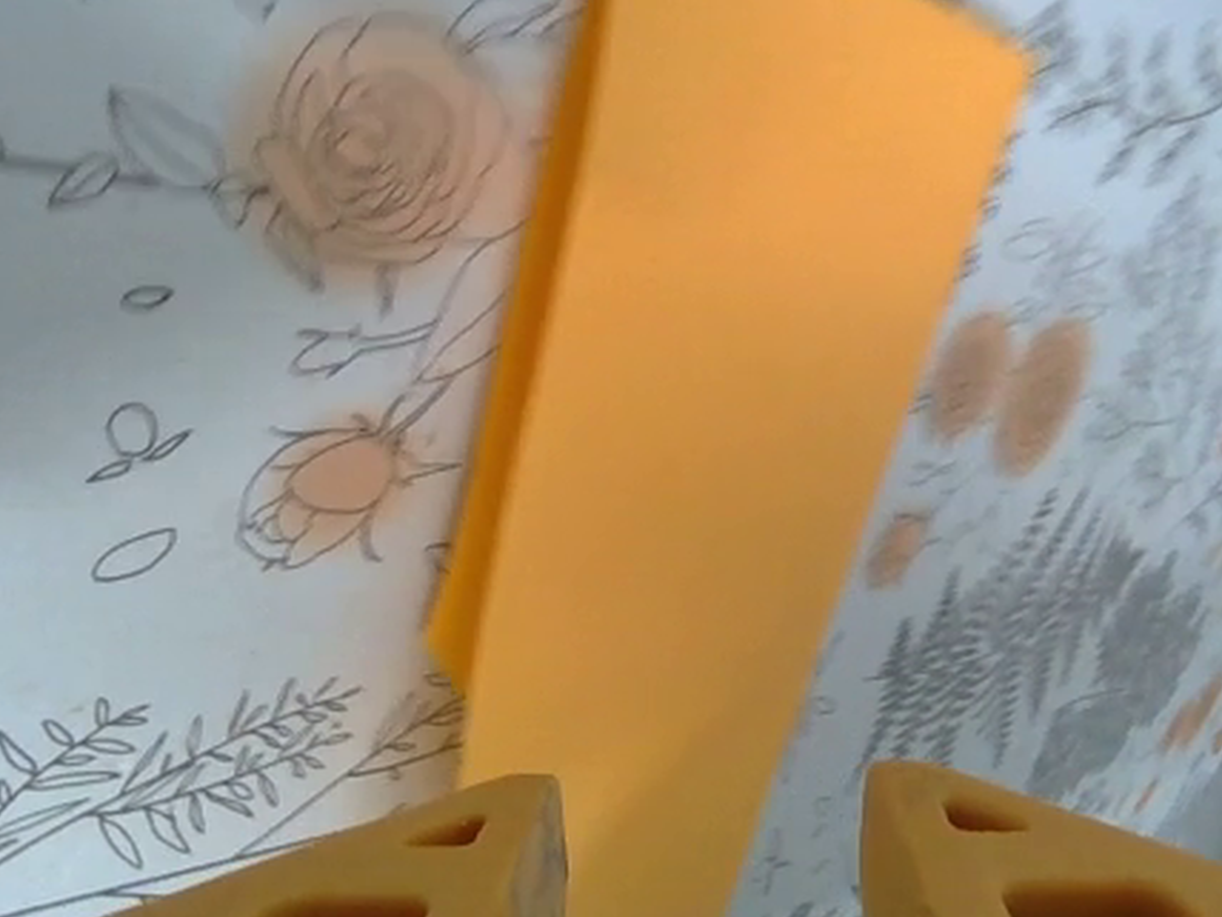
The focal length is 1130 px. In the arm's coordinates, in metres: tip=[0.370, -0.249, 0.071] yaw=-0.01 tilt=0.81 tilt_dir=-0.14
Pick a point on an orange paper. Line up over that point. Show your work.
Orange paper: pixel (703, 461)
Where the gripper would land: (334, 525)
Gap right in the image ≈ 0.059 m
Gap up in the image ≈ -0.019 m, ignoring height (the point only appears above the landing spot because of the viewpoint)
Image right, in the arm's axes = (cos(yaw), sin(yaw)) = (cos(-0.01), sin(-0.01)) = (1.000, -0.010)
Image up, in the arm's axes = (-sin(yaw), cos(yaw)) = (0.010, 1.000)
Move = gap right × image right + gap up × image up = 0.059 × (1.000, -0.010) + (-0.019) × (0.010, 1.000) = (0.059, -0.020) m
New position = tip + move = (0.370, -0.249) + (0.059, -0.020) = (0.429, -0.269) m
Distance to move = √(0.059² + (-0.020)²) = 0.062 m
Lined up before the move (within 0.02 m)? 0.062 ≥ 0.02, so no
